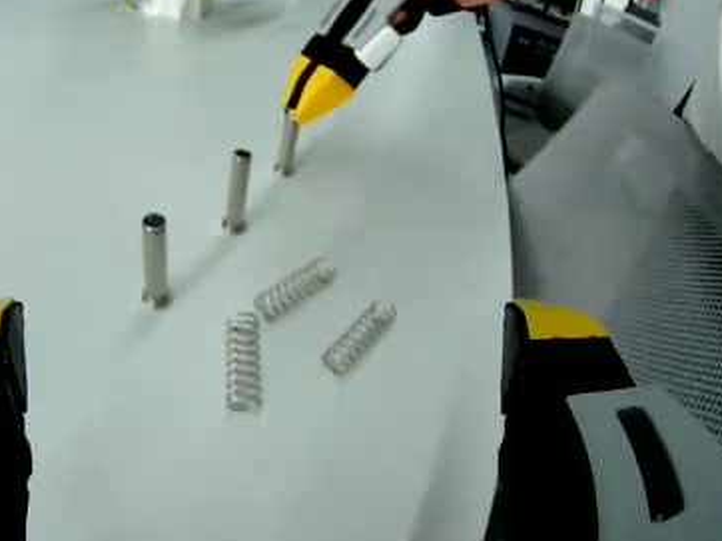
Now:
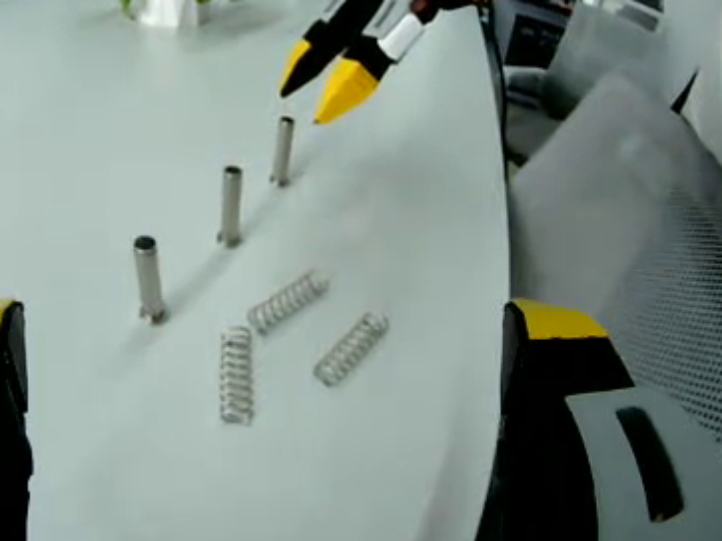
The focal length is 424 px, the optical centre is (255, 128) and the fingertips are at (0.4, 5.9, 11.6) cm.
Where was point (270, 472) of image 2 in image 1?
[277, 462]
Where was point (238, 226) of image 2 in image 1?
[243, 213]
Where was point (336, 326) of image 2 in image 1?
[343, 314]
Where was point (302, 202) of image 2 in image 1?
[306, 192]
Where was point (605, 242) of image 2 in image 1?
[604, 243]
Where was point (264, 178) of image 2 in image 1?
[268, 167]
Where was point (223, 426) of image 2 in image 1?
[229, 415]
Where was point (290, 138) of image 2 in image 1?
[296, 128]
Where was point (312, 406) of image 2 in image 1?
[318, 395]
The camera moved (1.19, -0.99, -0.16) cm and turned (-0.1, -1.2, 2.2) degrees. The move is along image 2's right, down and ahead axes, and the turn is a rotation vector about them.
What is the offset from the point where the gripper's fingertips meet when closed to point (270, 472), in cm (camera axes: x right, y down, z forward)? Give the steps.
Match in image 1: (277, 462)
Lens distortion: too large to triangulate
Depth by eye ≈ 14.3 cm
Right of the camera ≈ 0.7 cm
Down from the camera ≈ 15.4 cm
Offset = (right, down, depth) - fingertips = (0.7, 15.4, 14.3) - (0.4, 5.9, 11.6) = (0.3, 9.5, 2.7) cm
If I closed now, would that point be between the fingertips? no
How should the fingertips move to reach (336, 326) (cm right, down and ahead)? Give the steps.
Match in image 1: (343, 314)
Lens distortion: noticeable, but triangulation still works here
With the camera's turn undone = (343, 314) rotated by (0.1, 1.2, -2.2) degrees = (359, 310)
Parallax in x = 359 - 336 = 23 px
Pixels from centre = 359 - 255 = 104 px
Depth = (focal length × move right - pixels from centre × move ahead) / parallax = (424 × 1.19 - 104 × (-0.16)) / 23 = (504.56 - (-16.64)) / 23 = 521.2 / 23 = 22.7 cm
Right of the camera ≈ 4.8 cm
Down from the camera ≈ 11.7 cm
Offset = (right, down, depth) - fingertips = (4.8, 11.7, 22.7) - (0.4, 5.9, 11.6) = (4.4, 5.8, 11.1) cm
If I closed now, would that point be between the fingertips? no
